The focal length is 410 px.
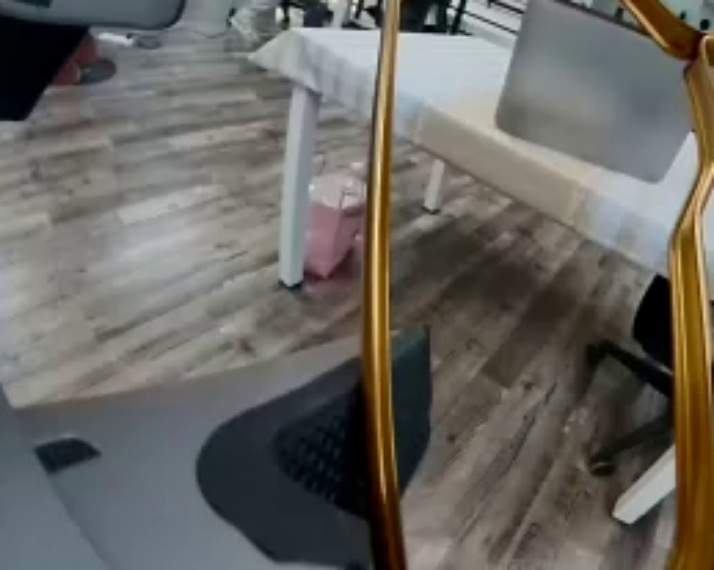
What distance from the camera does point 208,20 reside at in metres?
4.014

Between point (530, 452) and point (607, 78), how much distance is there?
4.197 ft

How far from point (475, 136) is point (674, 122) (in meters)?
0.430

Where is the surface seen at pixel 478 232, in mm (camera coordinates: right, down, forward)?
(626, -258, 2198)

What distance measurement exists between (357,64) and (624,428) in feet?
5.243

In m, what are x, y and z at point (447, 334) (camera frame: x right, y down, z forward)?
(0.353, 0.208, 1.759)

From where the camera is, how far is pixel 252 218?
2.143 metres

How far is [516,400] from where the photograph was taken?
1.565 meters

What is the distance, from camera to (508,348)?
5.661ft

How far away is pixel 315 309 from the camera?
1820 millimetres

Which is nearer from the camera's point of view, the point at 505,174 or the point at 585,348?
the point at 505,174

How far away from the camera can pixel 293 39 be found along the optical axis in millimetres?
1118

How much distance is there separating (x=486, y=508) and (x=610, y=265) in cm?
149.7

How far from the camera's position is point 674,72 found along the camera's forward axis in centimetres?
52.9

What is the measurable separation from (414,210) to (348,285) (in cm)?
62.0

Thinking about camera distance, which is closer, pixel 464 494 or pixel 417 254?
pixel 464 494

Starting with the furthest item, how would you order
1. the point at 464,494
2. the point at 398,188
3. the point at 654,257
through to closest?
the point at 398,188
the point at 464,494
the point at 654,257

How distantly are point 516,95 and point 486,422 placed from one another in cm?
116.3

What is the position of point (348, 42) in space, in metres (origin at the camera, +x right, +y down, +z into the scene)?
(-0.067, -0.670, 1.107)

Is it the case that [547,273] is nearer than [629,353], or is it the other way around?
[629,353]

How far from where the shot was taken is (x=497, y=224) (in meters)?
2.273

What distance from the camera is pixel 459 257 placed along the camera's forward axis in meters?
2.060

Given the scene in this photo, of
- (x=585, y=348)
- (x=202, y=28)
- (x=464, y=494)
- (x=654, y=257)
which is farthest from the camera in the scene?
(x=202, y=28)
